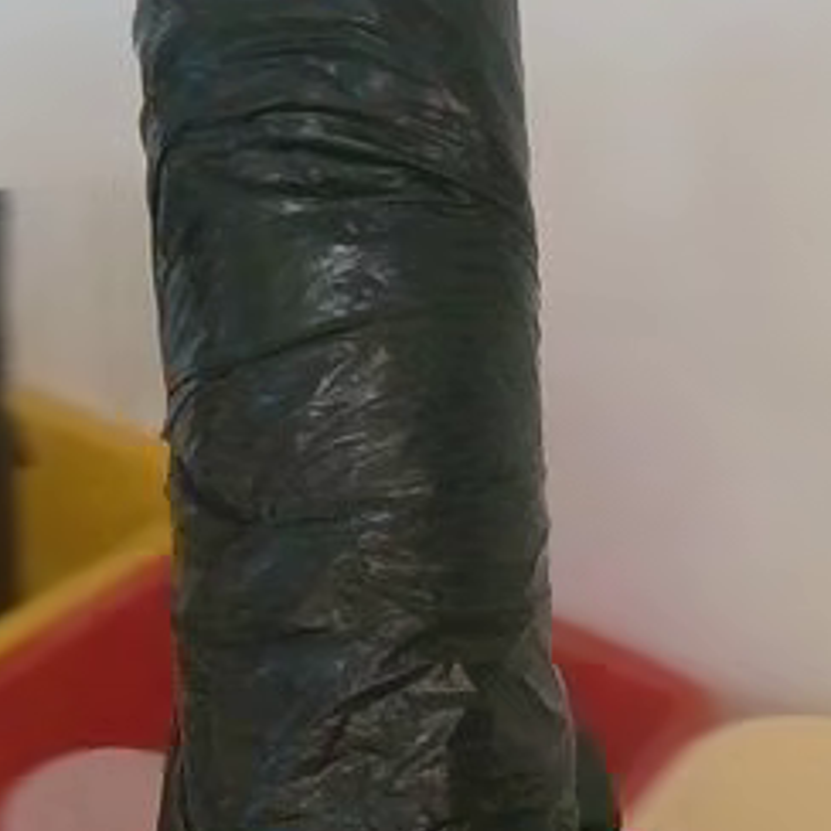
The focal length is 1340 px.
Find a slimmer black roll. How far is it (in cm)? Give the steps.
Location: (376, 757)
Edges: (172, 439), (539, 417)
Span in the image = sqrt((539 - 172)^2 + (439 - 417)^2) = 368 px
Real span: about 3.8 cm
Distance from the camera = focal length * real span / span in the image = 1340 * 3.8 / 368 = 13.8 cm
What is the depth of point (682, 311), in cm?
37.7
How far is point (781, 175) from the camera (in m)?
0.349
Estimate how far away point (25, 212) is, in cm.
51.0
